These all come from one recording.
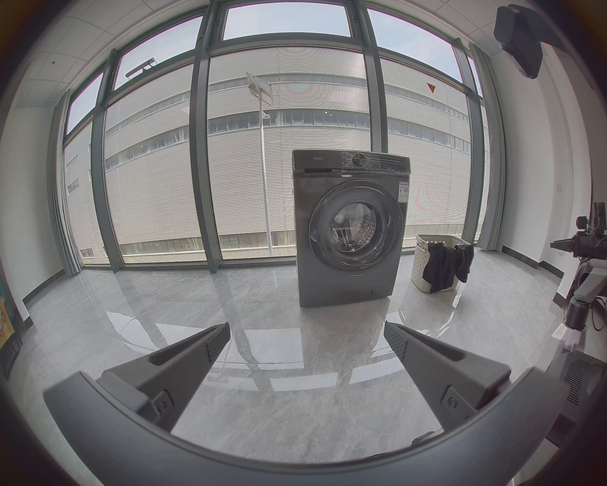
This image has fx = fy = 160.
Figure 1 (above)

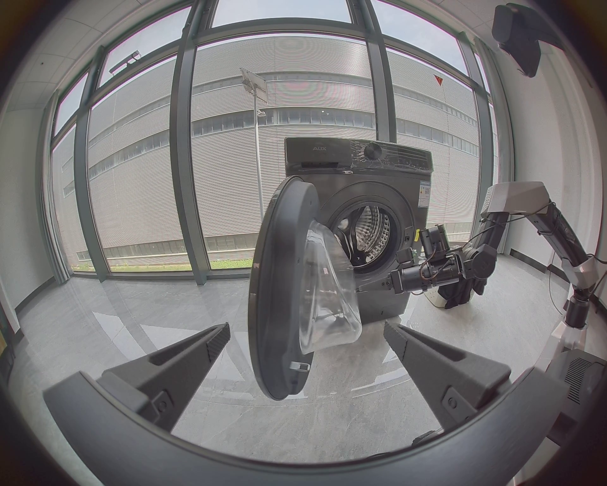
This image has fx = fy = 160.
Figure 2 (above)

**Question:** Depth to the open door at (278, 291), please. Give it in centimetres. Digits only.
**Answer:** 16.3

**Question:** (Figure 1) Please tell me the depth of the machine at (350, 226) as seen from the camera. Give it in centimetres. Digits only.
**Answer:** 79.5

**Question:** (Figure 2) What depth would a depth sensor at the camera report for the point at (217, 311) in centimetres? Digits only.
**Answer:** 89.9

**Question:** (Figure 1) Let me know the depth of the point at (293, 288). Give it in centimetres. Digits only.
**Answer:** 113.1

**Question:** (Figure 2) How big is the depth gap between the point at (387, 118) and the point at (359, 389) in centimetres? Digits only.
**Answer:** 42.8

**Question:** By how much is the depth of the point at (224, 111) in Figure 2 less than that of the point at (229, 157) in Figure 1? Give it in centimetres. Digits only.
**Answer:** 29.2

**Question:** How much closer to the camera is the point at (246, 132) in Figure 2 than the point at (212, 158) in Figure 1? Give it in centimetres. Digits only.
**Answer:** 20.3

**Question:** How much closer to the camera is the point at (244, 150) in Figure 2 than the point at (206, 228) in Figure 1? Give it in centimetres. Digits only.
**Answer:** 19.7

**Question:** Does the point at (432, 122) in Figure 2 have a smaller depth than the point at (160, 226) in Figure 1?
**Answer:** Yep.

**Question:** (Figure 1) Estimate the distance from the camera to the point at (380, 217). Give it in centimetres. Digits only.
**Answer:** 77.2

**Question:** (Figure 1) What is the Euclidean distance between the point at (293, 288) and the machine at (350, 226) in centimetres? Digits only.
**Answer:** 61.0

